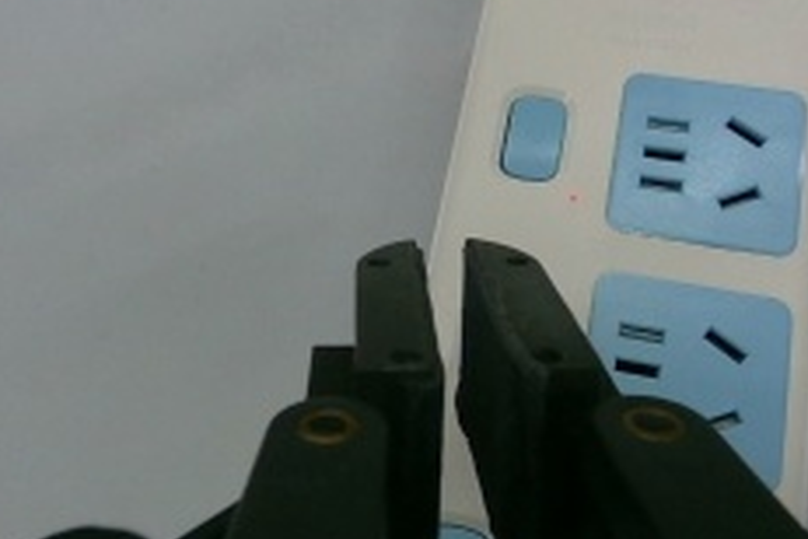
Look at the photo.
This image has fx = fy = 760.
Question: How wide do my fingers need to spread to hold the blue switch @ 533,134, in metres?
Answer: 0.011 metres

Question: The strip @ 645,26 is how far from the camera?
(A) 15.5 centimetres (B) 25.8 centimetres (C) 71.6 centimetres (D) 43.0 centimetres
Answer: A

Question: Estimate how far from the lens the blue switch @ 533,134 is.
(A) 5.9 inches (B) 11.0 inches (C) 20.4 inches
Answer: A

